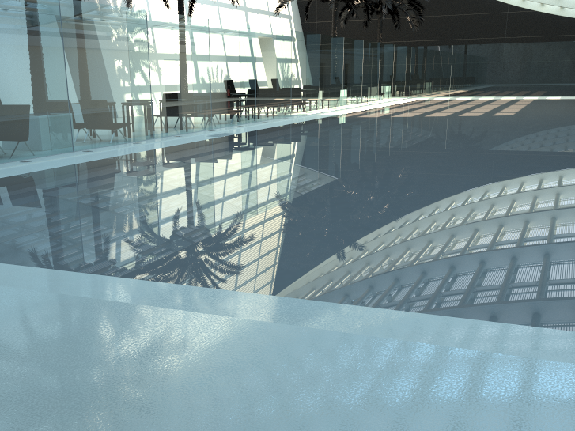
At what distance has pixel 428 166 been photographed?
10710 mm

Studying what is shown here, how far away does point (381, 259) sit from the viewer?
5270 millimetres

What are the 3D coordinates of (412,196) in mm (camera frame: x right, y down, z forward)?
(1417, -201, 8069)

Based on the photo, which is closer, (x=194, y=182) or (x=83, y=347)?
(x=83, y=347)

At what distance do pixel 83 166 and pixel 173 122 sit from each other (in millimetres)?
5394

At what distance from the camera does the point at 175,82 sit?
1636 centimetres

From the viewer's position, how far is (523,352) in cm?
341

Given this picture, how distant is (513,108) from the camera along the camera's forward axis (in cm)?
2719

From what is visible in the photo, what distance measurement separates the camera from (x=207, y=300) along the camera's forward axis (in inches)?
167

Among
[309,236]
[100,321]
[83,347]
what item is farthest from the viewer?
[309,236]

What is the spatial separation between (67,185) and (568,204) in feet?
20.0

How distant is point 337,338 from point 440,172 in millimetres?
6866

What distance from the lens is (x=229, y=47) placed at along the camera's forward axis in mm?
18858

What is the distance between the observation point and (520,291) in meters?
4.48

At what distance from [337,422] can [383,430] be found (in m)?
0.18

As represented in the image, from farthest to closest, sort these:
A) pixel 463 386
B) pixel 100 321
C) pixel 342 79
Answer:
pixel 342 79
pixel 100 321
pixel 463 386

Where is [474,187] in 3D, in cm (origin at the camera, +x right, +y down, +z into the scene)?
(227, -33, 871)

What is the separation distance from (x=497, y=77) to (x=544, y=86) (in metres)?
2.41

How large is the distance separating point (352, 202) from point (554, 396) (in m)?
4.96

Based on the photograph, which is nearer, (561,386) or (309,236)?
(561,386)

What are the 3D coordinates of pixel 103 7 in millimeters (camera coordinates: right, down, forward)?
(-3547, -3952, 13686)

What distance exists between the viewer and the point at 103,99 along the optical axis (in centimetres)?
1379

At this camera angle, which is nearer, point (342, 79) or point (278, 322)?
point (278, 322)
